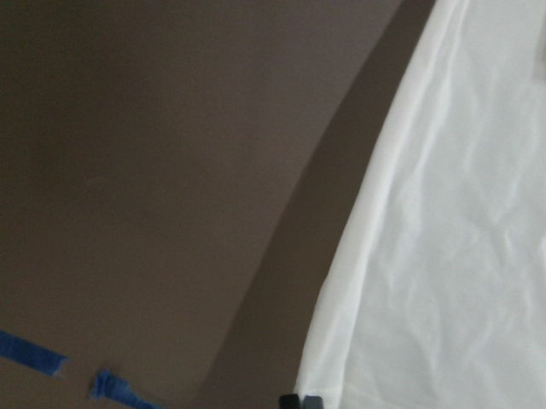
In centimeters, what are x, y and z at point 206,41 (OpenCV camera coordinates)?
(-2.8, -6.9, 16.5)

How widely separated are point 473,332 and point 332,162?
120 mm

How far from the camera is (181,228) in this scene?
0.560 ft

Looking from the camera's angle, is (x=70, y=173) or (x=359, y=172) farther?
(x=359, y=172)

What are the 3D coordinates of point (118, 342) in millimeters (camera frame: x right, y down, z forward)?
(-67, 59, 170)

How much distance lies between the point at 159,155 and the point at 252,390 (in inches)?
4.55

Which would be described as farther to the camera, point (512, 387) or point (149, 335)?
point (512, 387)

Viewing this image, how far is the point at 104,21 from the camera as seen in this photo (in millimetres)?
156

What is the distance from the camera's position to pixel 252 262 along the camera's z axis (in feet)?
0.588

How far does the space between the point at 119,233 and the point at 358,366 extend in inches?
5.13

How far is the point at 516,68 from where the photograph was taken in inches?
7.76

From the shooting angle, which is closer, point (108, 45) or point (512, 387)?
point (108, 45)

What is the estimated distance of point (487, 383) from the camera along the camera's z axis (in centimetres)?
21.3

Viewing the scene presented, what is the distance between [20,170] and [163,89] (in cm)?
6.4

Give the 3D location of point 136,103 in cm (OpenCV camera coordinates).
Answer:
(-5.6, -4.2, 16.2)

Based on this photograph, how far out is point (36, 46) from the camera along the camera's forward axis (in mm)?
152

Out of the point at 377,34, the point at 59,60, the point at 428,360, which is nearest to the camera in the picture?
the point at 59,60

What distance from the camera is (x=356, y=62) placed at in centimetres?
17.9

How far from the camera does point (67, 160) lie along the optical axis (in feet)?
0.520

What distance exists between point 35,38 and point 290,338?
0.540ft

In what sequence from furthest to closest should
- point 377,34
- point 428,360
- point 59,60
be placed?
point 428,360, point 377,34, point 59,60

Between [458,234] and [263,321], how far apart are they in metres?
0.106

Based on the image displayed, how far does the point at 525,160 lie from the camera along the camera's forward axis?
204 mm
